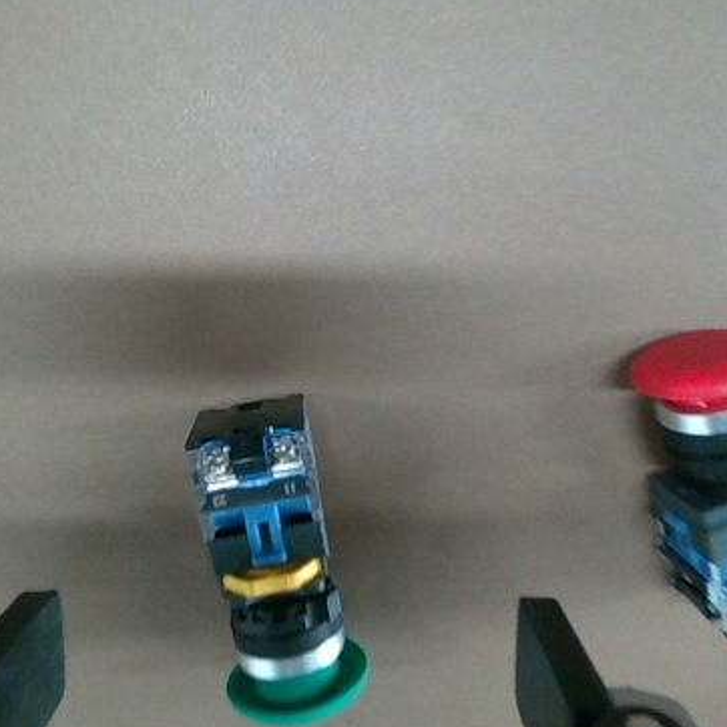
### Tell me whether the red-capped button seen at x=725, y=482 sits left of the fingers.
[A] Yes
[B] No
[B]

### What's the distance from the claw tips to the green-capped button seen at x=274, y=565?
23 millimetres.

### how far till the fingertips are even with the red-capped button seen at x=725, y=482
[A] 21 millimetres
[B] 45 millimetres
[B]

